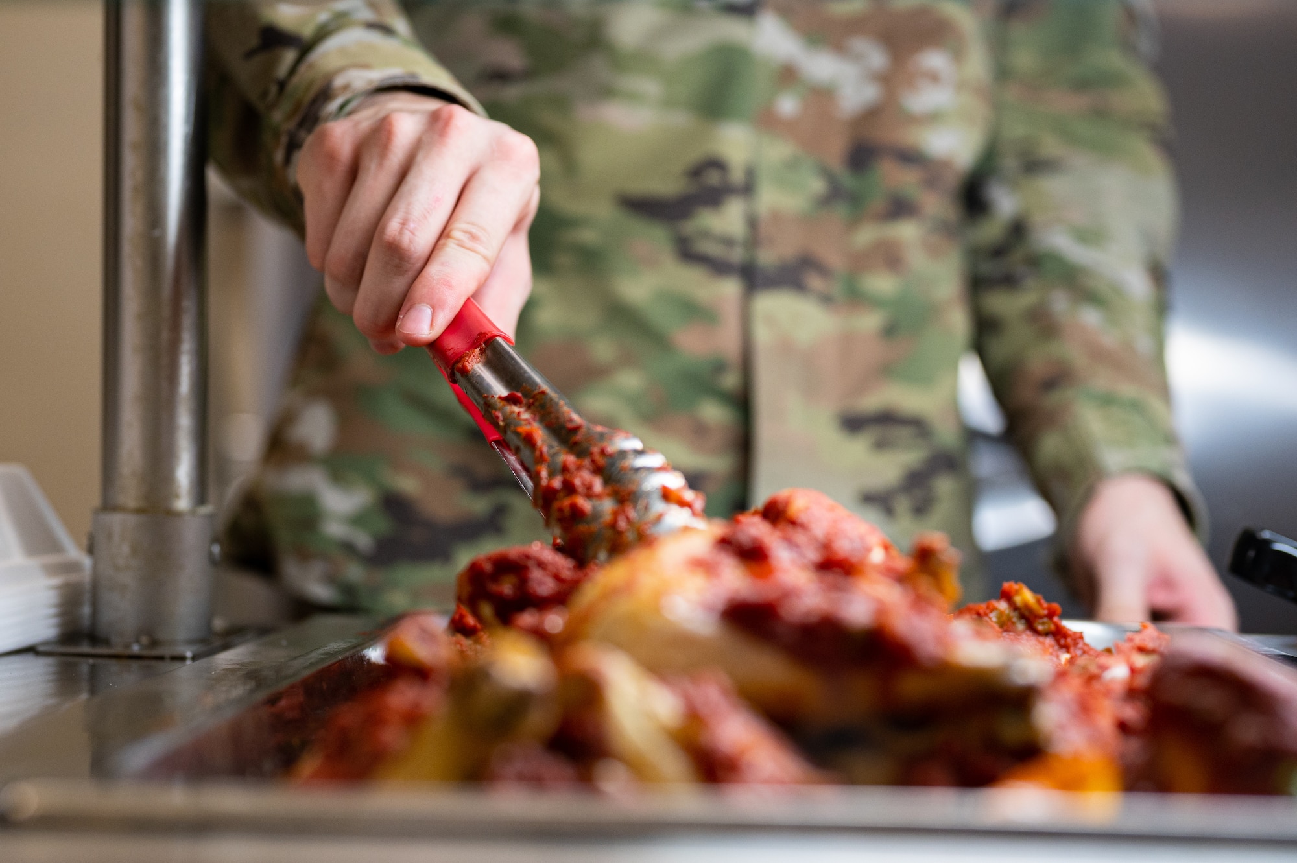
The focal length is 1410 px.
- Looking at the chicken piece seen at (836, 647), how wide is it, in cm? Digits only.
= 5.5
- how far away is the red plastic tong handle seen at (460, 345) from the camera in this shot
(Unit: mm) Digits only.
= 508
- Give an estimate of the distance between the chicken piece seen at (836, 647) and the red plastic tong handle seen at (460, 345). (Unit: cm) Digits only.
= 21.5
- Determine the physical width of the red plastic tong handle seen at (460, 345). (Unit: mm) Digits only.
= 30
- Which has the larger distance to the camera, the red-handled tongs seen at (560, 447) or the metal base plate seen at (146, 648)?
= metal base plate
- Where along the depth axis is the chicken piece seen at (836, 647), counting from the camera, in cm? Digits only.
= 34.6
